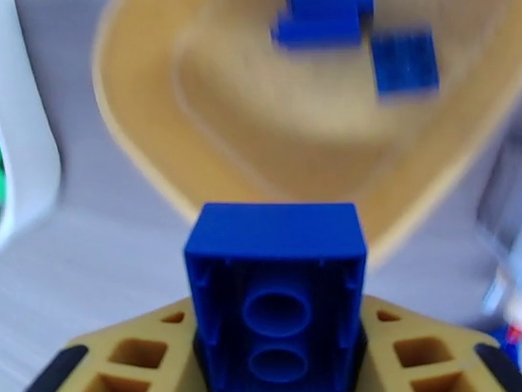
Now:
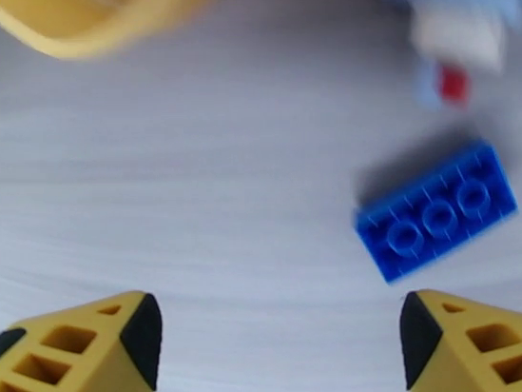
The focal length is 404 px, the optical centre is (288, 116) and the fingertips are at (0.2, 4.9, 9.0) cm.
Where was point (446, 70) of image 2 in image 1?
[513, 328]
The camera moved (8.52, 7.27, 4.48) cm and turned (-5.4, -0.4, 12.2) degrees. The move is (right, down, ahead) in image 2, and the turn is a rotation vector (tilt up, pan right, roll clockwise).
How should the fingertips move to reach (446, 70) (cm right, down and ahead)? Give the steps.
In image 1: (513, 328)
Lens distortion: too large to triangulate
Estimated depth: about 10.2 cm
Right of the camera: about 4.3 cm
Down from the camera: about -1.2 cm
From the fingertips = (right, down, depth) - fingertips = (4.3, -1.2, 10.2) - (0.2, 4.9, 9.0) = (4.1, -6.1, 1.2) cm
Between the fingers? no
